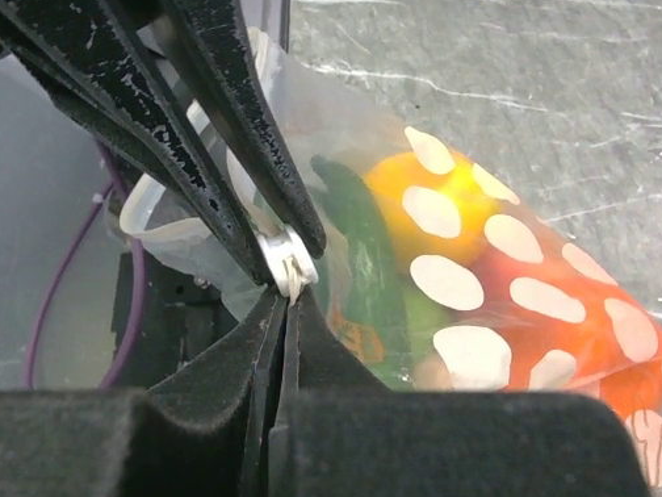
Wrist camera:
The distance between the camera and the zipper seen at x=288, y=262 comes out to 13.3 centimetres.
Seen from the camera, the lemon seen at x=406, y=195 lies at a depth of 22.9 centimetres.
The segment joining the zipper seen at x=288, y=262 and the lemon seen at x=406, y=195 has a length of 10.6 centimetres.
The estimated depth of point x=472, y=242 from the camera is 23.0 centimetres.
Relative to the camera, point x=53, y=362 sits at a depth of 43.4 centimetres.
Measured from the camera, point x=243, y=230 is 12.7 centimetres away.
Of point x=569, y=36 and point x=101, y=12, the shallower in depth is point x=101, y=12.
The camera depth at point x=20, y=293 is 46.9 centimetres.
